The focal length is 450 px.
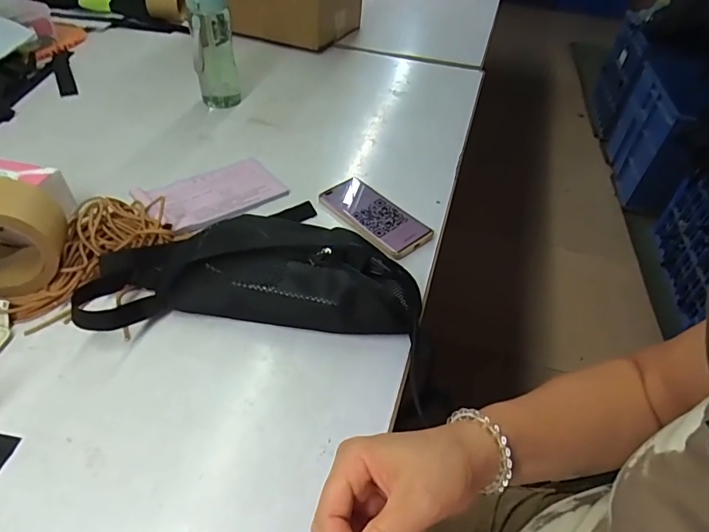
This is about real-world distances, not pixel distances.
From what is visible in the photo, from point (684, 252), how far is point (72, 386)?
6.079 ft

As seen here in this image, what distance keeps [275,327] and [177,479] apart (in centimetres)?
17.3

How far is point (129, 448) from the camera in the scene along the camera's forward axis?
0.40m

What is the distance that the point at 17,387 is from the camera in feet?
1.41

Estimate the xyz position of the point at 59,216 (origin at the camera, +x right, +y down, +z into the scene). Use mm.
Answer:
(-340, -58, 519)

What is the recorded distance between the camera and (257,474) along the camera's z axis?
38.9 centimetres

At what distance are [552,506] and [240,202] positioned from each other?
515mm

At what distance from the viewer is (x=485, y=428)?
0.31 meters

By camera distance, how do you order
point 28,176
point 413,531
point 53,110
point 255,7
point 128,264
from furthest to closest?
point 255,7
point 53,110
point 28,176
point 128,264
point 413,531

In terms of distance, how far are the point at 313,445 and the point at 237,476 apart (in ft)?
0.23

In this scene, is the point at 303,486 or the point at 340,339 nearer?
the point at 303,486

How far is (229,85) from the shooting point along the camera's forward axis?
0.85 m

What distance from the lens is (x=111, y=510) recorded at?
1.192ft

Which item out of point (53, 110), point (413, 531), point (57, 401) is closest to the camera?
point (413, 531)

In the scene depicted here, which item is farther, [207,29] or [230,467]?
[207,29]

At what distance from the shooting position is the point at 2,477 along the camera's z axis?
375 mm

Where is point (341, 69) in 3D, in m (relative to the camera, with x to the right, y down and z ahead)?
(-0.033, -0.488, 1.120)

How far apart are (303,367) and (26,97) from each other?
0.77 m

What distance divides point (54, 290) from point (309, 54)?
824 millimetres

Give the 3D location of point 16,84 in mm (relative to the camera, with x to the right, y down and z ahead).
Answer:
(-615, -330, 818)

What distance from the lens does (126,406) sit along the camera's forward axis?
0.42 metres

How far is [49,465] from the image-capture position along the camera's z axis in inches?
15.15
